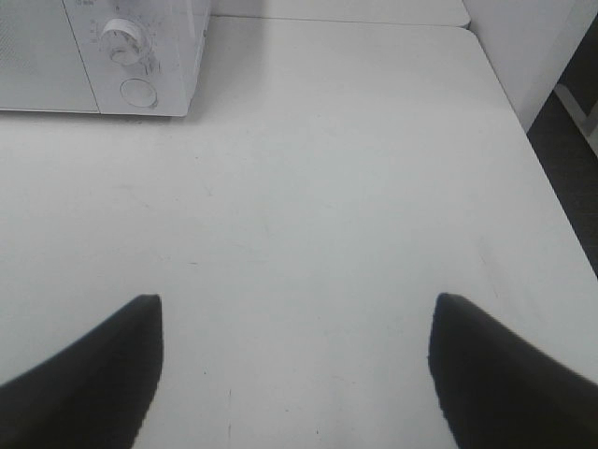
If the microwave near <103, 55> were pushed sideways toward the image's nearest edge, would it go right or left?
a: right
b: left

b

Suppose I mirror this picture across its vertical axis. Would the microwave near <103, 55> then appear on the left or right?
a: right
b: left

a

